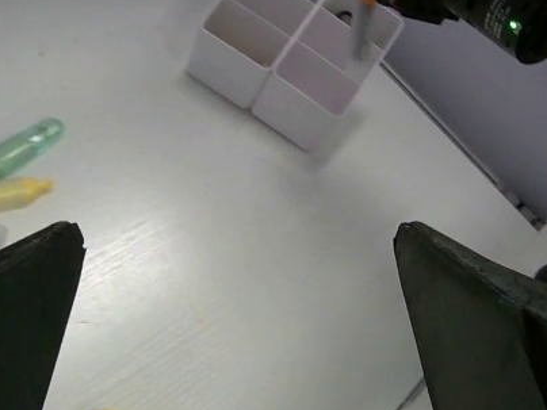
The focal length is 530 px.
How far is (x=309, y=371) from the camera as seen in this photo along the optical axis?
491 mm

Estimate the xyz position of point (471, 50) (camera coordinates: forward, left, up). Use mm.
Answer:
(769, -291, 227)

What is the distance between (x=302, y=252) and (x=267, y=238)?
41 millimetres

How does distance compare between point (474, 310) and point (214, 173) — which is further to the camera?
point (214, 173)

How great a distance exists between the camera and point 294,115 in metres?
0.606

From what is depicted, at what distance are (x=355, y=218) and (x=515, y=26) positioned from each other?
0.304 meters

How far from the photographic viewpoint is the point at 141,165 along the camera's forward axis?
53.1 cm

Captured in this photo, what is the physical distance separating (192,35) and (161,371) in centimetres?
42.3

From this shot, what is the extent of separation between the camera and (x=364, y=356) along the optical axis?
0.524 meters

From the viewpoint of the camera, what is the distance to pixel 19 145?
476mm

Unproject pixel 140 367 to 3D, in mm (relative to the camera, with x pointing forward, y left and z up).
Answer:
(429, 107, -130)

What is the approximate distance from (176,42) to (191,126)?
0.442 ft

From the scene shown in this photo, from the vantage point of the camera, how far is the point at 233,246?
1.727ft

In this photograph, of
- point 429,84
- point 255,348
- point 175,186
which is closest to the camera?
point 255,348

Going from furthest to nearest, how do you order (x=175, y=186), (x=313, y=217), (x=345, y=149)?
(x=345, y=149)
(x=313, y=217)
(x=175, y=186)

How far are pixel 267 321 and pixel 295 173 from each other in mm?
188

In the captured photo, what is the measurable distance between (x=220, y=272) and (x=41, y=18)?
1.160ft

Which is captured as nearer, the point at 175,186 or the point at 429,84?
the point at 175,186

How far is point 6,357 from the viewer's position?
0.108 metres

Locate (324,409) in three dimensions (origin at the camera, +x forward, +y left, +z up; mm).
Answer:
(478, -44, -179)

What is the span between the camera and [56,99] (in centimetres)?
52.8

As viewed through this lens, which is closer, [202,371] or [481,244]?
[202,371]

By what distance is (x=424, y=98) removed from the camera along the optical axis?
2.788ft
